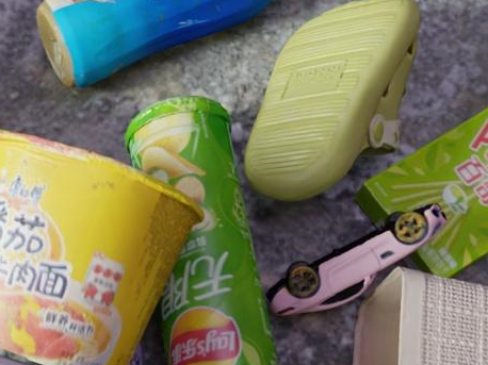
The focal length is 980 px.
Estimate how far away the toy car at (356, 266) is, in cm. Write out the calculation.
Opposite edges: (268, 310), (446, 220)
Real size ~ 12.6 cm
Size in the image = sqrt((446 - 268)**2 + (310 - 220)**2) = 199 px
Distance from the camera = focal length * real size / size in the image = 980 * 12.6 / 199 = 62.1 cm
